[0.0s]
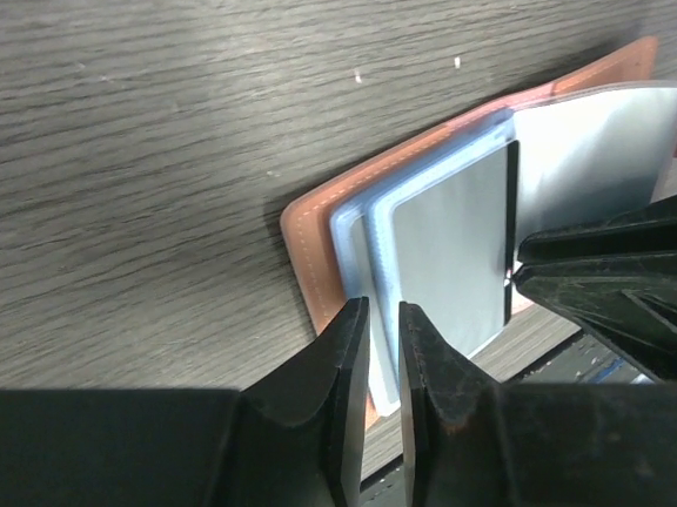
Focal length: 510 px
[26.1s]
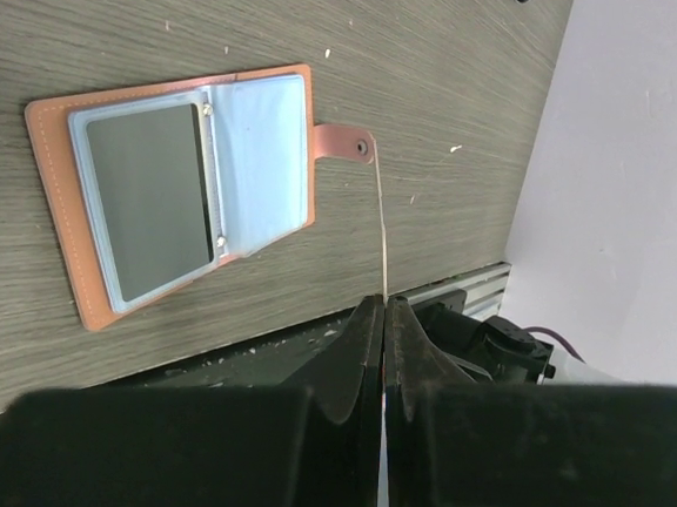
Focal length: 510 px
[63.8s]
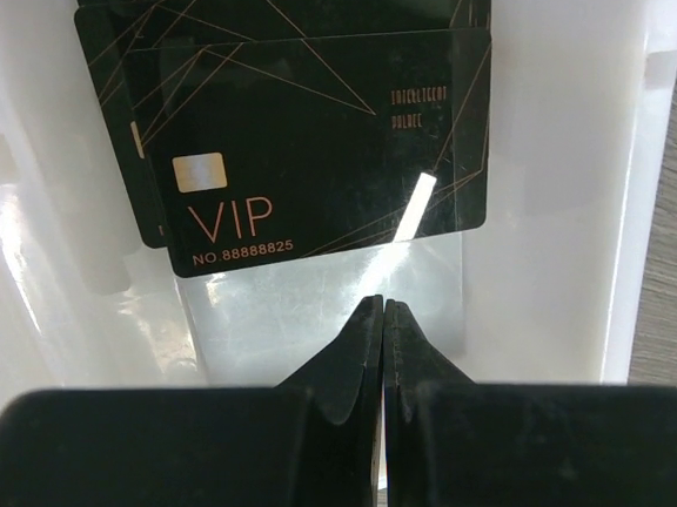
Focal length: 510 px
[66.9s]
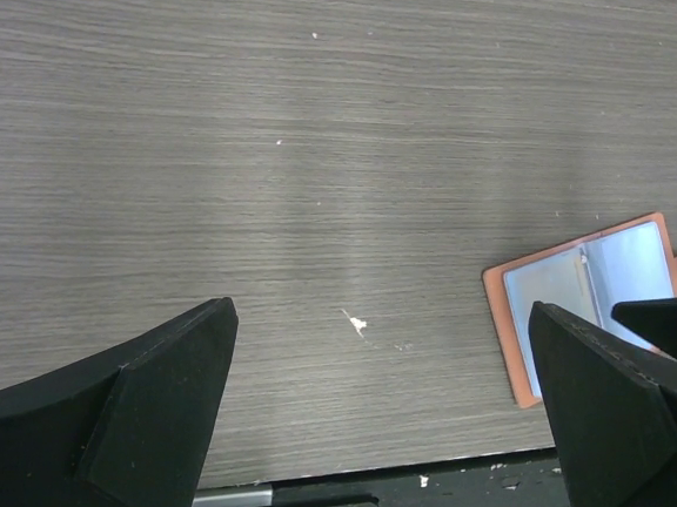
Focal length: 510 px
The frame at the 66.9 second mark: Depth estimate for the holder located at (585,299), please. Around 0.355 m.
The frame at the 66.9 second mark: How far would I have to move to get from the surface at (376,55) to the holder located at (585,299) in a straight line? Around 0.227 m.
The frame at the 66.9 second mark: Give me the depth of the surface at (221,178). Around 0.320 m.
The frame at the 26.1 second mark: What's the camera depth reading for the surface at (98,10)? Around 0.208 m.
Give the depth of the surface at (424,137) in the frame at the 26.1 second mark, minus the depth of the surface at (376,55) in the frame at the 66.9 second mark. 0.124 m.
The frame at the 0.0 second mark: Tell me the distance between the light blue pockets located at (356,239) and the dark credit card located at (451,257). Around 0.040 m.
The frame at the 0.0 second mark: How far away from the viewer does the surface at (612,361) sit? Around 0.347 m.
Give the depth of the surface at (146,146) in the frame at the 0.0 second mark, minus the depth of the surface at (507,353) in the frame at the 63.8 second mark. -0.062 m.
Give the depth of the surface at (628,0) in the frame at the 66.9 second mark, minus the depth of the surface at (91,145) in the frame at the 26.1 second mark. 0.146 m.
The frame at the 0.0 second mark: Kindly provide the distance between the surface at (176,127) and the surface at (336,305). Around 0.068 m.
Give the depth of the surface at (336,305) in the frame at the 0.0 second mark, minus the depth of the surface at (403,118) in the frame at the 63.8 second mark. 0.027 m.
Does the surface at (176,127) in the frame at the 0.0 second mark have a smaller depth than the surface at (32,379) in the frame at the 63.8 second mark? No.
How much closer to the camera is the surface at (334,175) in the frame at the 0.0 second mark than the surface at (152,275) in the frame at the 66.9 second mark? 0.177 m.
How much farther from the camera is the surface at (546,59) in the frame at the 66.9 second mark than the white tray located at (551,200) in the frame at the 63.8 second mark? 0.230 m.
